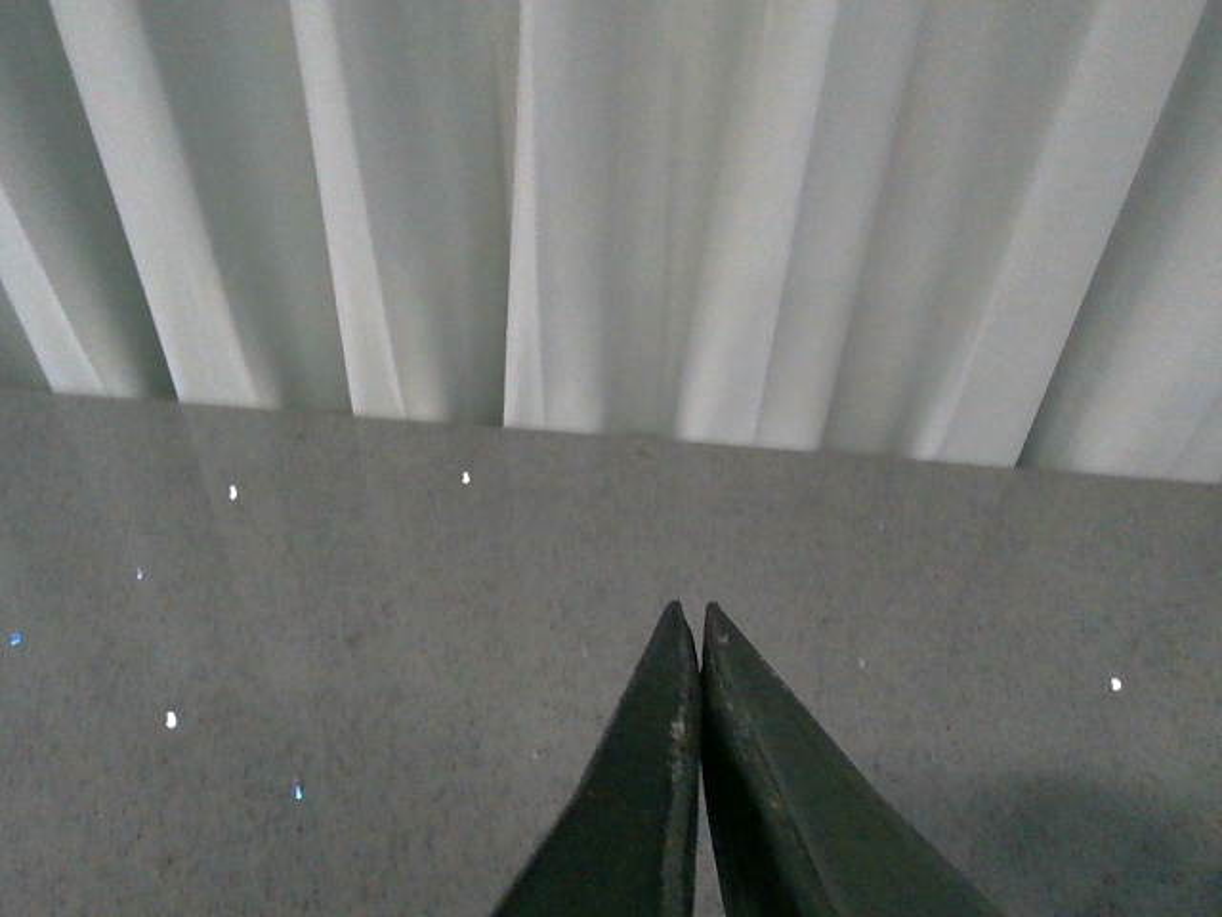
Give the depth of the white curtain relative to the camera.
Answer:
536 mm
